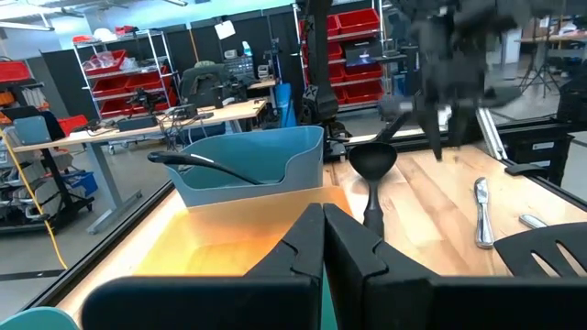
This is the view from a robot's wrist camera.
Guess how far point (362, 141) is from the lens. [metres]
It's roughly 0.757 m from the lens.
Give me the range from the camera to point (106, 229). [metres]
2.403 m, roughly.
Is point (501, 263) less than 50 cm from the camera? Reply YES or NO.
YES
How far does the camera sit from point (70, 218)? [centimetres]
I'd say 256.6 cm.
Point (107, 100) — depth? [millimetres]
It's about 3634 mm away.
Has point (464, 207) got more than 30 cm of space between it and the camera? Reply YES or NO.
YES
